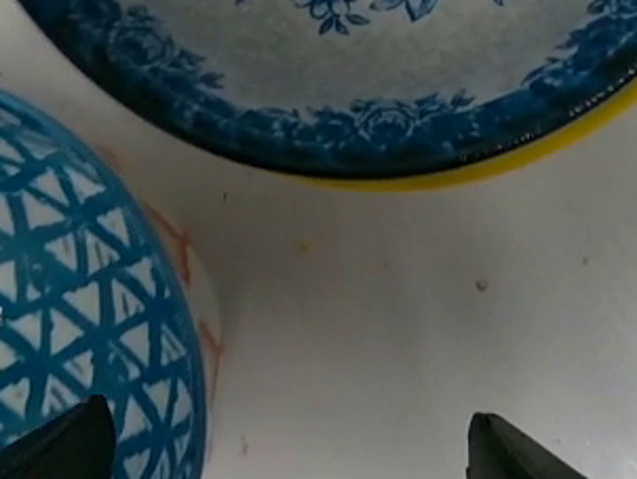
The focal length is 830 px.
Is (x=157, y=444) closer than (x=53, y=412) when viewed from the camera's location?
Yes

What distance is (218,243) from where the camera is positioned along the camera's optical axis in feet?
0.673

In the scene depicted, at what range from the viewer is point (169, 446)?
0.164 m

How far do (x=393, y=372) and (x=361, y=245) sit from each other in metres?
0.031

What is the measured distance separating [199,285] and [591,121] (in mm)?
113

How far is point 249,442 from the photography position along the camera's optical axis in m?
0.210

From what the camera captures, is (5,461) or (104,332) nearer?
(5,461)

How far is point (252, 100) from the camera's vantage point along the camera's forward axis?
13.5 cm

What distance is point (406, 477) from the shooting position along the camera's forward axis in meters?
0.198

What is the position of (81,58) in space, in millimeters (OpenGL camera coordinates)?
(-35, 27, -126)

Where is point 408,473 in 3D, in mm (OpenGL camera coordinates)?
(22, -57, -198)

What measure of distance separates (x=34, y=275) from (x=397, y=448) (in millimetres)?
97

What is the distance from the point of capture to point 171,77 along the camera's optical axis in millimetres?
133

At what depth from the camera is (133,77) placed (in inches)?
5.09

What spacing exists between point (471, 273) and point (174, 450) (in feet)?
0.250

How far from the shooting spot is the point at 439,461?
0.195m

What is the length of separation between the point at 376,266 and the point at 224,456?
6.7 centimetres

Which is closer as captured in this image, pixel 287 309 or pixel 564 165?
pixel 564 165

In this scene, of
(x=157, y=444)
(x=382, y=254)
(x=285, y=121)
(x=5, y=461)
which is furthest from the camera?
(x=382, y=254)

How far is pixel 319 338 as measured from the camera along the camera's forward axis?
0.657 ft

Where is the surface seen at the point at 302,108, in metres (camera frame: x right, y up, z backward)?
(-0.003, 0.021, -0.136)

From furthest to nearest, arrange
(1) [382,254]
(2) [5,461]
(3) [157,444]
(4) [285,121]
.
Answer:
1. (1) [382,254]
2. (3) [157,444]
3. (4) [285,121]
4. (2) [5,461]
